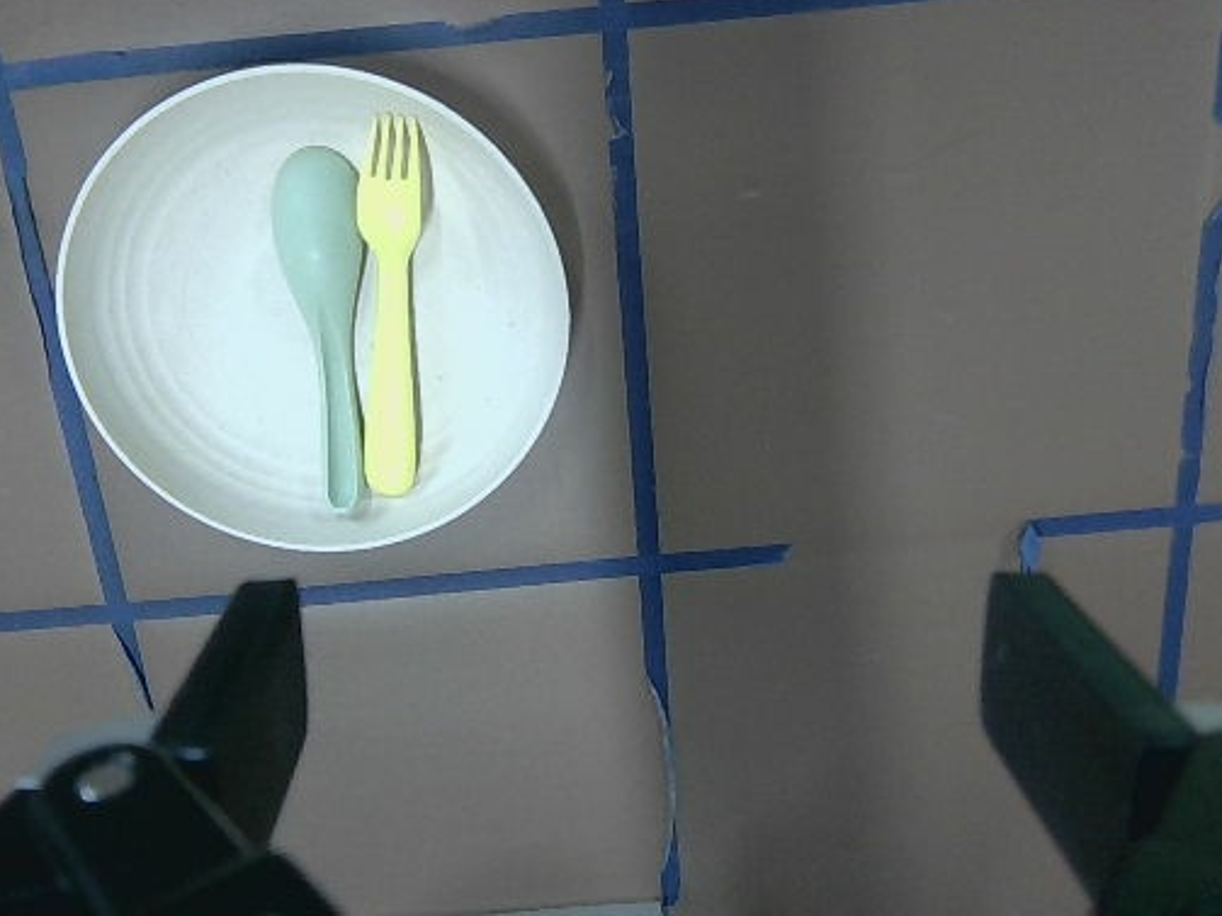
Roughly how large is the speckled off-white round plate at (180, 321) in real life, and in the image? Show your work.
Real span ≈ 19.7 cm
Edge pixels: (59, 308), (567, 308)
Span in pixels = 567 − 59 = 508 px
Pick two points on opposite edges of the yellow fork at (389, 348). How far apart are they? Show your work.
Real span ≈ 15.5 cm
Edge pixels: (389, 115), (389, 494)
Span in pixels = 494 − 115 = 379 px
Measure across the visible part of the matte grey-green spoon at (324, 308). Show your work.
Real span ≈ 15.1 cm
Edge pixels: (309, 147), (345, 512)
Span in pixels = √((345 − 309)² + (512 − 147)²) = 367 px
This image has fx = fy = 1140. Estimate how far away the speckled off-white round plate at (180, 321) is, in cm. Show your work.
Distance = focal length × real span ÷ span in pixels = 1140 × 19.7 ÷ 508 = 44.2 cm
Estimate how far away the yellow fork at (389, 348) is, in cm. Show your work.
Distance = focal length × real span ÷ span in pixels = 1140 × 15.5 ÷ 379 = 46.6 cm
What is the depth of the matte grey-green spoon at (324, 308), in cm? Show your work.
Distance = focal length × real span ÷ span in pixels = 1140 × 15.1 ÷ 367 = 46.9 cm
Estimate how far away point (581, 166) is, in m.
0.450
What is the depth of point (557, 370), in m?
0.453
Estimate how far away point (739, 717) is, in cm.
53.0
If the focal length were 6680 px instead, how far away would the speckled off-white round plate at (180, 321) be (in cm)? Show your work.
Distance = focal length × real span ÷ span in pixels = 6680 × 19.7 ÷ 508 = 259.0 cm
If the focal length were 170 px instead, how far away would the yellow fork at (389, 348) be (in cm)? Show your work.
Distance = focal length × real span ÷ span in pixels = 170 × 15.5 ÷ 379 = 7.0 cm
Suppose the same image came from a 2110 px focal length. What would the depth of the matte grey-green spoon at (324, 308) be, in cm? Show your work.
Distance = focal length × real span ÷ span in pixels = 2110 × 15.1 ÷ 367 = 86.8 cm
